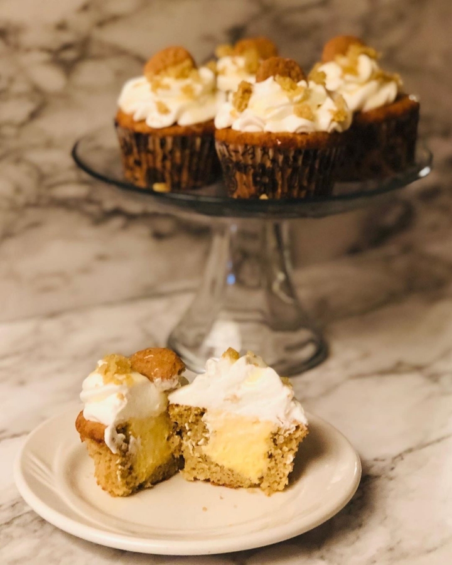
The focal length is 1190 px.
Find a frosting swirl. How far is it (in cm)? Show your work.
Position in the image: (243, 391)
Opposite edges: (171, 392), (301, 405)
Size in the image = sqrt((301 - 171)^2 + (405 - 392)^2) = 131 px
True size ≈ 6.5 cm
Distance from the camera = focal length * true size / size in the image = 1190 * 6.5 / 131 = 59.0 cm
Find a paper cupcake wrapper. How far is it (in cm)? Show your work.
Position in the image: (277, 171)
Opposite edges: (221, 167), (333, 172)
Size in the image = sqrt((333 - 221)^2 + (172 - 167)^2) = 112 px
True size ≈ 6.2 cm
Distance from the camera = focal length * true size / size in the image = 1190 * 6.2 / 112 = 65.9 cm
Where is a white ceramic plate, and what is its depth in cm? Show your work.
Position in the image: (180, 498)
Opposite edges: (19, 491), (348, 498)
Size in the image = sqrt((348 - 19)^2 + (498 - 491)^2) = 329 px
True size ≈ 16.1 cm
Distance from the camera = focal length * true size / size in the image = 1190 * 16.1 / 329 = 58.2 cm
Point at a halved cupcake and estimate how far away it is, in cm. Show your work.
Position in the image: (130, 419)
Opposite edges: (123, 496), (138, 351)
Size in the image = sqrt((138 - 123)^2 + (496 - 351)^2) = 146 px
True size ≈ 7.2 cm
Distance from the camera = focal length * true size / size in the image = 1190 * 7.2 / 146 = 58.7 cm
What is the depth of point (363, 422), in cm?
69.2
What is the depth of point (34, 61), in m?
0.761
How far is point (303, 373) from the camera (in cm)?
75.2
